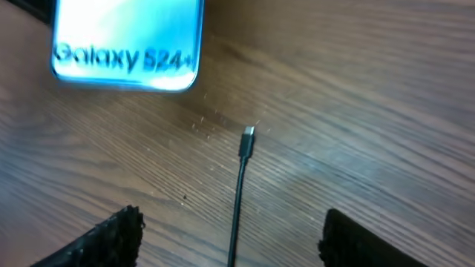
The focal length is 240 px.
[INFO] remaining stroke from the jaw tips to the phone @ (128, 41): 52 millimeters.
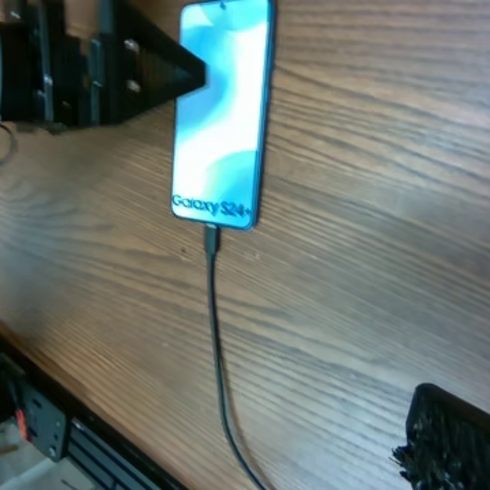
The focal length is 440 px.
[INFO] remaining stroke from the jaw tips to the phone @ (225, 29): 265 millimeters.
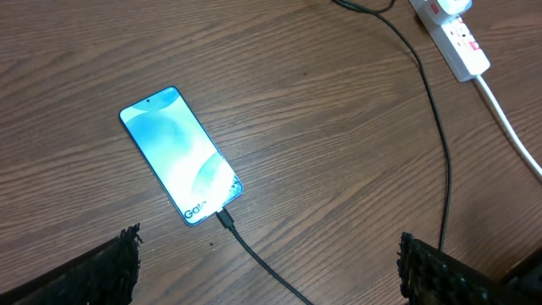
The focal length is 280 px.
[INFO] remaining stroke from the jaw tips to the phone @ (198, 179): 200 millimeters.
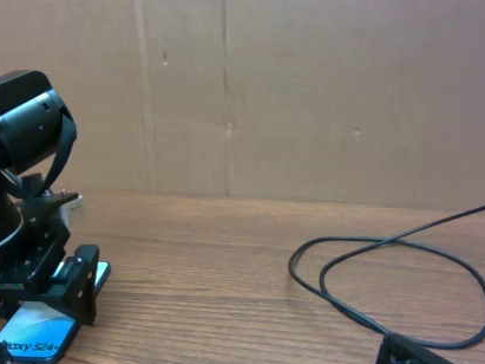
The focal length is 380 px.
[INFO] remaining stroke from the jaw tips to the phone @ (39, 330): 213 millimeters.
